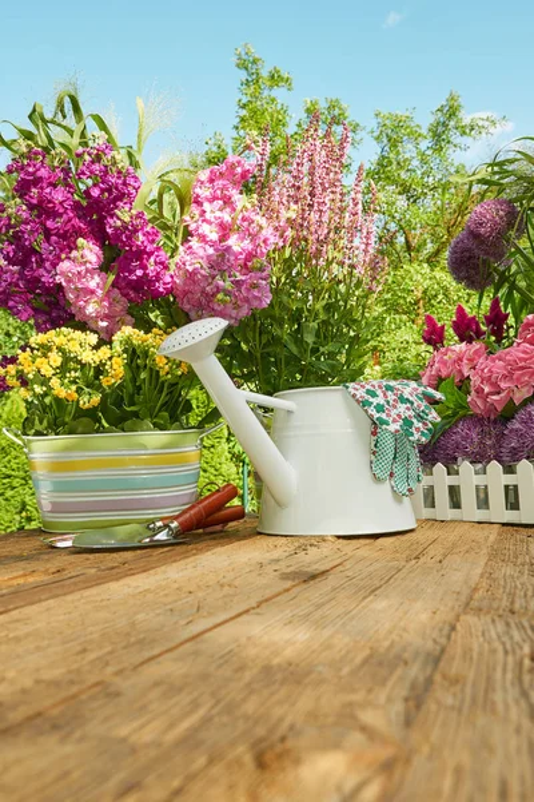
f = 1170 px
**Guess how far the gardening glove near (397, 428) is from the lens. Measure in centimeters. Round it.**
157

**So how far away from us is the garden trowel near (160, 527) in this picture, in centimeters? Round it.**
151

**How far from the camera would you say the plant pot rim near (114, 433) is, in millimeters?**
1582

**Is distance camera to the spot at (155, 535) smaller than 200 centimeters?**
Yep

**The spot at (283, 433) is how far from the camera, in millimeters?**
1584

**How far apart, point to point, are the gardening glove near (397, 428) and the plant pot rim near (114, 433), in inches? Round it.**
15

